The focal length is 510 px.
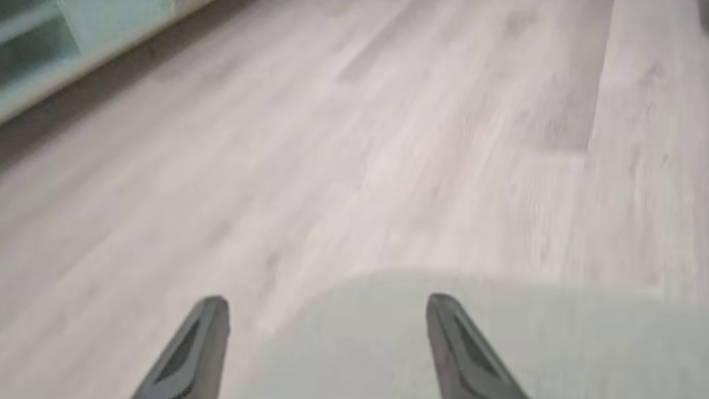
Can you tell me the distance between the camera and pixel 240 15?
2.405 meters

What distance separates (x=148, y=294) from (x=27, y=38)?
1242 mm

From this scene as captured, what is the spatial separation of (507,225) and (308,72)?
38.96 inches

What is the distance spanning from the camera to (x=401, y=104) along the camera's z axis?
55.31 inches

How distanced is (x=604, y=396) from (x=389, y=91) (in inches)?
50.86

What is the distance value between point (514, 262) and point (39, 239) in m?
1.040

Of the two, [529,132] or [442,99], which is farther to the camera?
[442,99]

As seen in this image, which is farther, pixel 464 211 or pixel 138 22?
pixel 138 22

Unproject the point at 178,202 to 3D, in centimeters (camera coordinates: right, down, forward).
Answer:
(-41.2, 0.6, 117.4)

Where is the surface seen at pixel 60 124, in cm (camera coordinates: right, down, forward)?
(-99.3, -25.6, 169.8)

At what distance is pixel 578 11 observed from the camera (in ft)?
5.719

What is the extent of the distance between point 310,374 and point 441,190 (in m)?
0.796

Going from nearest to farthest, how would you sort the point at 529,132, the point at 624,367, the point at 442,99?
the point at 624,367 → the point at 529,132 → the point at 442,99

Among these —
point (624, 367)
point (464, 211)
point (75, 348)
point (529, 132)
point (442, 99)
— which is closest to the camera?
point (624, 367)

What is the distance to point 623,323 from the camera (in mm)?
286

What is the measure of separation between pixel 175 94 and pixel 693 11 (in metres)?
1.630

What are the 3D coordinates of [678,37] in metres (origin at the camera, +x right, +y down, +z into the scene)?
(0.885, -0.437, 1.482)

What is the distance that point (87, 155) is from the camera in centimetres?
146.3

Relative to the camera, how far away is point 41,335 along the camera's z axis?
86.8 cm

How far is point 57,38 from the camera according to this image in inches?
64.49

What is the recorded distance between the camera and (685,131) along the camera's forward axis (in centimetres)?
110.5

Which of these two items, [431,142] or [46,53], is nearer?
[431,142]

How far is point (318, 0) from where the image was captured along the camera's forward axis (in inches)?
93.83
